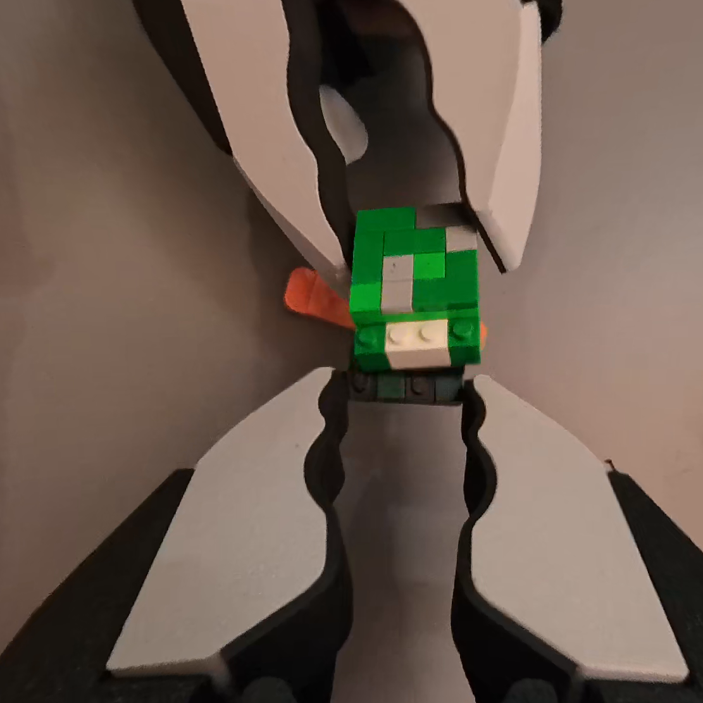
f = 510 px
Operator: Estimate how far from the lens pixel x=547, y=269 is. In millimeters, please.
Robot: 188 millimeters
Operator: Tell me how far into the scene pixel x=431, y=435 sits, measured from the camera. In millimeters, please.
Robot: 184 millimeters
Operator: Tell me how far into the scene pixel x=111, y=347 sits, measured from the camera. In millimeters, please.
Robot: 205 millimeters
